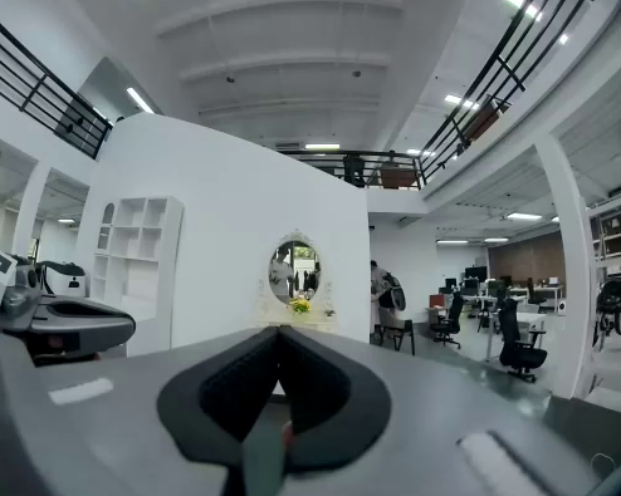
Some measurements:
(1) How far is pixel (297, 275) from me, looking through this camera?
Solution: Approximately 1.63 meters
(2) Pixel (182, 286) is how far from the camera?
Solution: Approximately 1.56 meters
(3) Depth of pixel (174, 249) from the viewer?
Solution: Approximately 1.57 meters
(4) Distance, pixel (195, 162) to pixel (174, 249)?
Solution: Approximately 1.00 meters
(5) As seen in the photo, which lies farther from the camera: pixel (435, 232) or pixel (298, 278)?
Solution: Pixel (435, 232)
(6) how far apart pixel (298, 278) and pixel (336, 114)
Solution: Approximately 5.33 meters
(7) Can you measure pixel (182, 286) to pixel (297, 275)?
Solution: Approximately 1.11 meters
